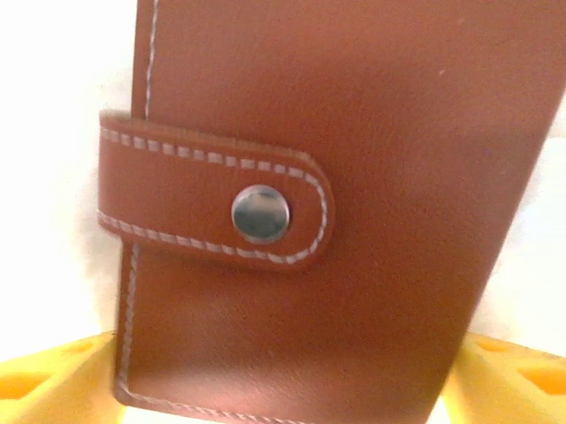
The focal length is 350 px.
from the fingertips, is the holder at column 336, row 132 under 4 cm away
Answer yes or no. no
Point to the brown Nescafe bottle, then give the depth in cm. no brown Nescafe bottle visible
